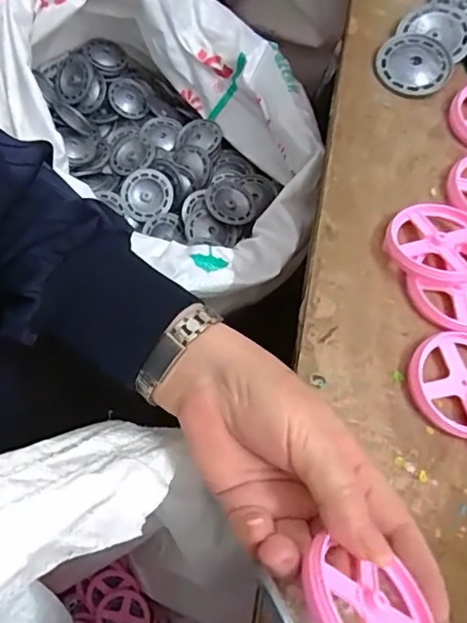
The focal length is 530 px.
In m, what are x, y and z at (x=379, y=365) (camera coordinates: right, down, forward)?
(0.088, 0.033, 0.359)

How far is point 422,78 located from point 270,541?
0.38 metres

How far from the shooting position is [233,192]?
0.60 m

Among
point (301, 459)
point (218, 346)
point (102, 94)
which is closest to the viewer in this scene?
point (301, 459)

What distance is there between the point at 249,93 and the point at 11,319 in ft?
1.39

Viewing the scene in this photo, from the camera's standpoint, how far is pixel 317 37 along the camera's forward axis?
0.66 meters

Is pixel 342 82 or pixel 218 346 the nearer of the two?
pixel 218 346

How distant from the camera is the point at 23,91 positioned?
473 millimetres

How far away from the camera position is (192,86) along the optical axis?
0.65m

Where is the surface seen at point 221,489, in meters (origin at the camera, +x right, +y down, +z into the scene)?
(-0.009, 0.090, 0.278)

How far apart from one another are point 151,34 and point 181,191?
0.19m

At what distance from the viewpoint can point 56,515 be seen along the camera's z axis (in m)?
0.26

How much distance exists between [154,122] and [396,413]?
476 mm

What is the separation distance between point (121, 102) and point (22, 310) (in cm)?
45.4

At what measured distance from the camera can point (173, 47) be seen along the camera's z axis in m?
0.60

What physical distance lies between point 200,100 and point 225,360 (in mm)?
474

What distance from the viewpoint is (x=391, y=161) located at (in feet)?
1.38

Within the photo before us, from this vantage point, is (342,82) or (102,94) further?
(102,94)

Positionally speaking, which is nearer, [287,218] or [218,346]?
[218,346]

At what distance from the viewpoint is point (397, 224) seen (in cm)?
38.6

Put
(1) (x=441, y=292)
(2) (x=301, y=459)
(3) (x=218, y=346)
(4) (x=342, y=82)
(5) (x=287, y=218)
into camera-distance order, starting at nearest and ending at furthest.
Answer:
(2) (x=301, y=459) → (3) (x=218, y=346) → (1) (x=441, y=292) → (4) (x=342, y=82) → (5) (x=287, y=218)

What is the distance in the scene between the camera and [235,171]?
648mm

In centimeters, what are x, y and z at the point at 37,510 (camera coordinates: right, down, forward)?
(-9.7, 9.7, 25.2)
